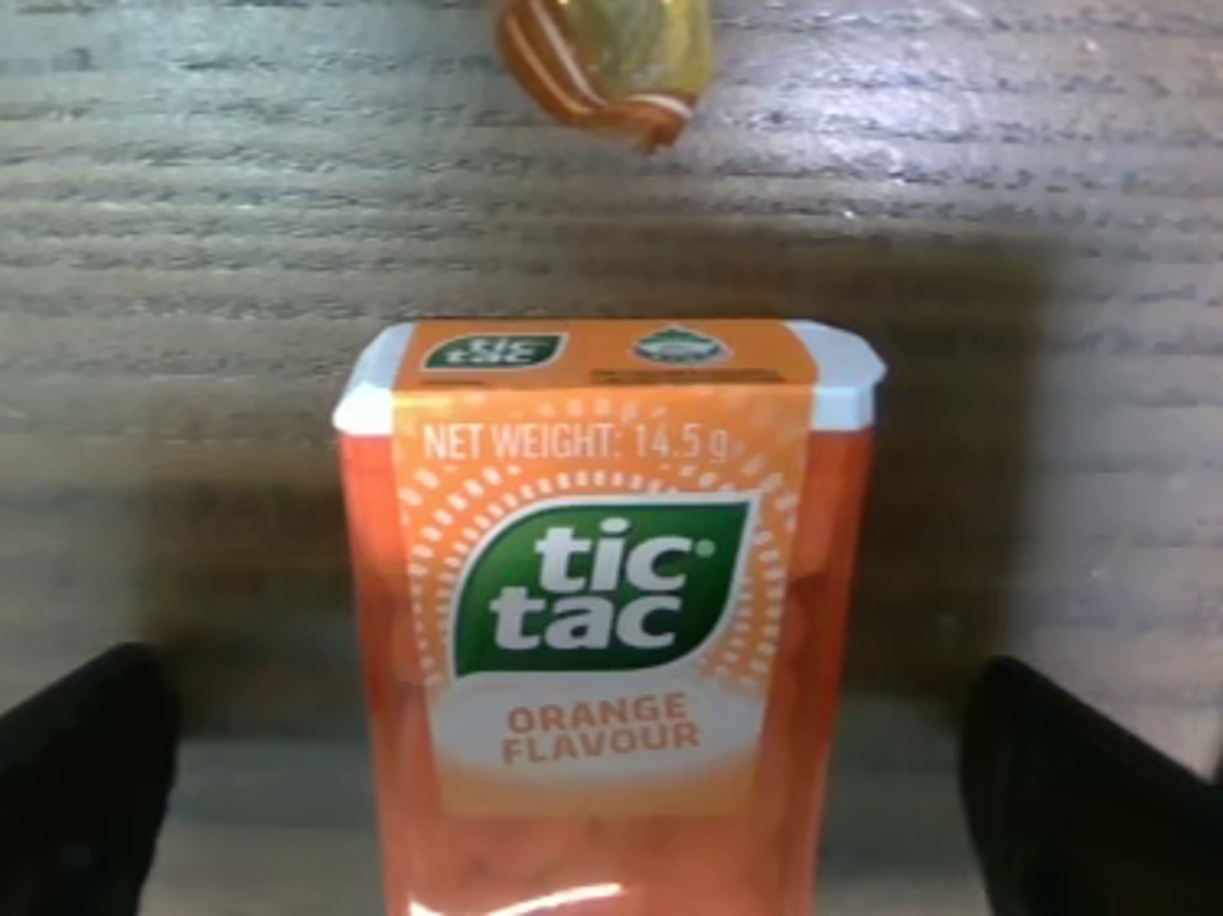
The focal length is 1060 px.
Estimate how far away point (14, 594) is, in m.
0.093
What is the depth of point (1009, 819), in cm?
7.9
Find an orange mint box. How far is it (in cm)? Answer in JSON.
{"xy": [608, 471], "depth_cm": 7.3}
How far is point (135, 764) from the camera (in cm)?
9.3
